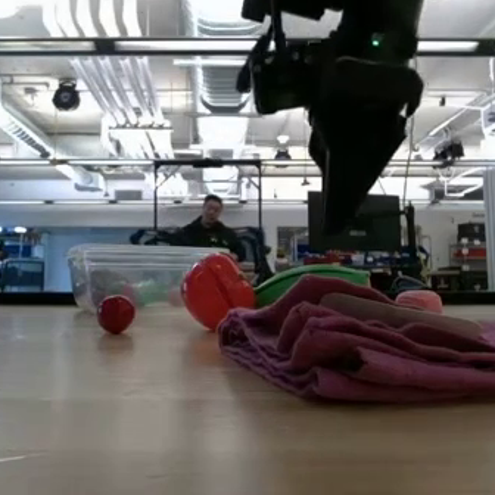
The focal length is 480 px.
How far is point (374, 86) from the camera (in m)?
0.27
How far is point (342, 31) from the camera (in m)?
0.34
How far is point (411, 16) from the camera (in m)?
0.34
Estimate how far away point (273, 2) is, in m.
0.36
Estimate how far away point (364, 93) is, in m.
0.27
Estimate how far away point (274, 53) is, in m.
0.33
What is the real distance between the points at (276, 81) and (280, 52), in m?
0.02
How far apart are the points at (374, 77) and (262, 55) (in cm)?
9.3
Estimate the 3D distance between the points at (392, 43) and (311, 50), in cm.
5.5
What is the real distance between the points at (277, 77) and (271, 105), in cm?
4.0
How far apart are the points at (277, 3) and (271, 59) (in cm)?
5.6
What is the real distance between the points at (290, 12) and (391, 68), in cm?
12.9
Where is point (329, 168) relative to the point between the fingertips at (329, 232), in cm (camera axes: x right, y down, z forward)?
-0.9, -4.2, -3.7
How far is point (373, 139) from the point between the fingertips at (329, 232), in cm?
7.8
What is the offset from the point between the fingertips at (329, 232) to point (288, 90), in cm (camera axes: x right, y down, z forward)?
-3.2, -10.2, -1.0
